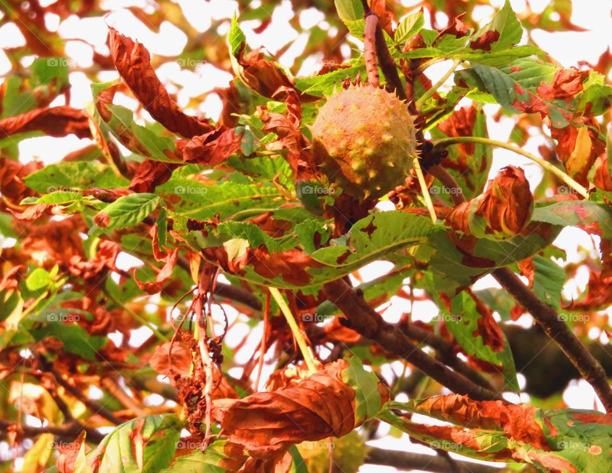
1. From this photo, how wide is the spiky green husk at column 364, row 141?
52 mm
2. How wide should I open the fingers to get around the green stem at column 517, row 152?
3 mm
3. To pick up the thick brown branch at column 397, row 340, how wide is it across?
12 mm
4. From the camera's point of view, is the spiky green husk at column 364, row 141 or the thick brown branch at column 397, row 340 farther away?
the thick brown branch
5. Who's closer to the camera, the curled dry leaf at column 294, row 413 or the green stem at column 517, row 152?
the curled dry leaf
